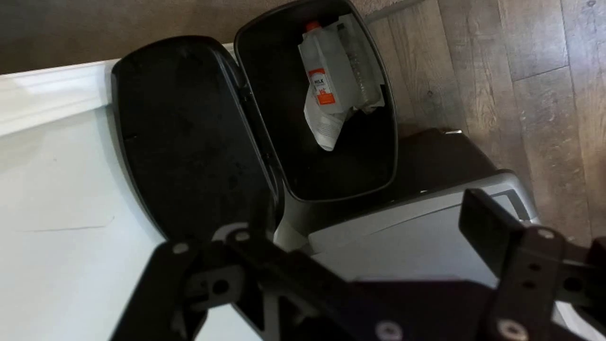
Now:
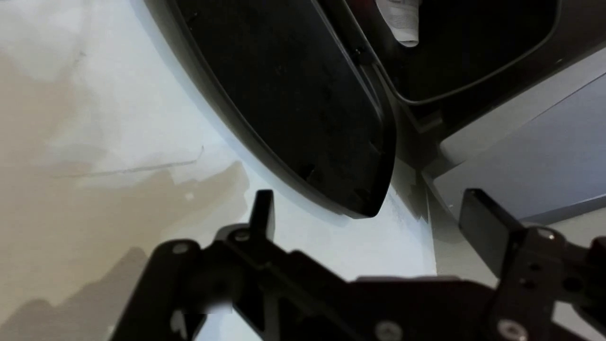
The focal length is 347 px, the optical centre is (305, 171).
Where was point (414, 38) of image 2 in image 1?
[331, 145]
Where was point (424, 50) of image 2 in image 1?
[332, 157]
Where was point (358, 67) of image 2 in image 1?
[267, 165]
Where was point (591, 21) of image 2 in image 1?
[420, 179]
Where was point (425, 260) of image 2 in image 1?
hidden
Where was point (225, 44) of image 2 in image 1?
[155, 149]
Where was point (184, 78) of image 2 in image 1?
[117, 173]
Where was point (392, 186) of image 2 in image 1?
hidden
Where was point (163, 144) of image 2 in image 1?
[88, 215]
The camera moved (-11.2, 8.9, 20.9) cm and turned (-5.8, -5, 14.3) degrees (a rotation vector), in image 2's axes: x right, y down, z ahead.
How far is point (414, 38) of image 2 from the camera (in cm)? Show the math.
In image 1: (331, 145)
Lens distortion: small
Without the rotation = (331, 145) rotated by (5.8, 5, -14.3) degrees = (350, 100)
Shift in x = 350 - 414 = -64 px
Pixels from centre = 350 - 305 = 45 px
Depth = (focal length · move right - pixels from centre · move ahead) / shift = (347 · (-11.2) - 45 · 20.9) / (-64) = (-3886.4 - 940.5) / (-64) = -4826.9 / (-64) = 75.4 cm
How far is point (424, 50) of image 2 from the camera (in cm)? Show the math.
In image 1: (332, 157)
Lens distortion: small
Without the rotation = (332, 157) rotated by (5.8, 5, -14.3) degrees = (354, 111)
Shift in x = 354 - 424 = -70 px
Pixels from centre = 354 - 305 = 49 px
Depth = (focal length · move right - pixels from centre · move ahead) / shift = (347 · (-11.2) - 49 · 20.9) / (-70) = (-3886.4 - 1024.1) / (-70) = -4910.5 / (-70) = 70.2 cm
